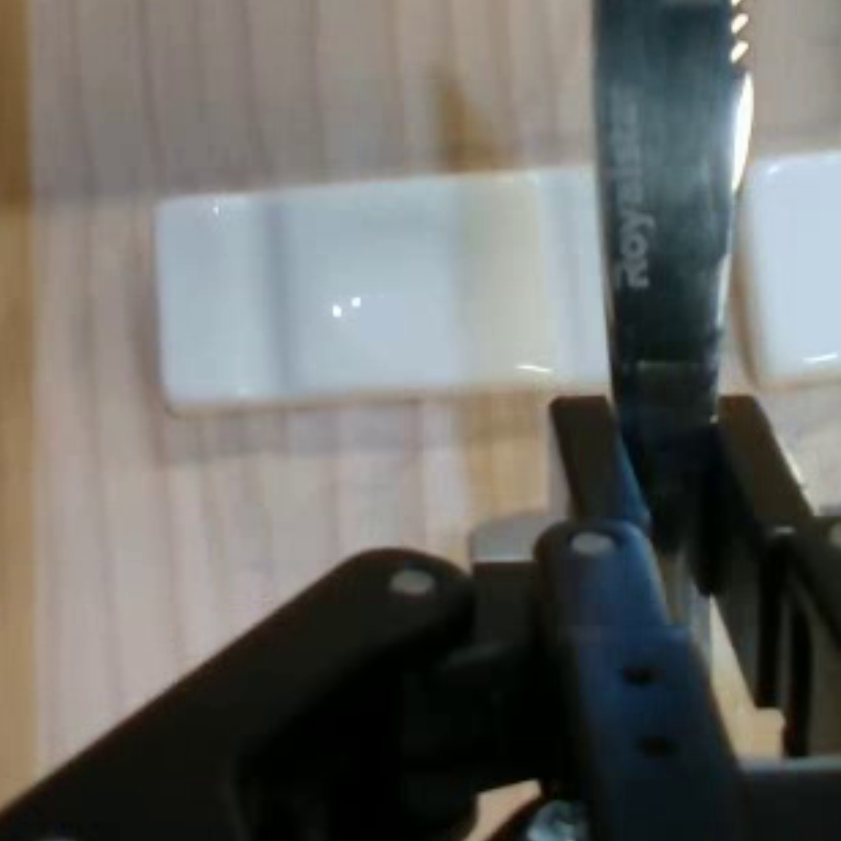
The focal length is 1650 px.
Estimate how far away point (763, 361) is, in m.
0.320
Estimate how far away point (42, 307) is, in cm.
36.4
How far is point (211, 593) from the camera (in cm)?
34.3
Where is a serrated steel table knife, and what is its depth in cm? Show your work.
Location: (667, 4)
Opposite edges: (595, 88), (745, 84)
Size in the image = √((745 − 595)² + (88 − 84)²) = 150 px
Physical size ≈ 1.5 cm
Depth = focal length × physical size / size in the image = 1650 × 1.5 / 150 = 16.5 cm
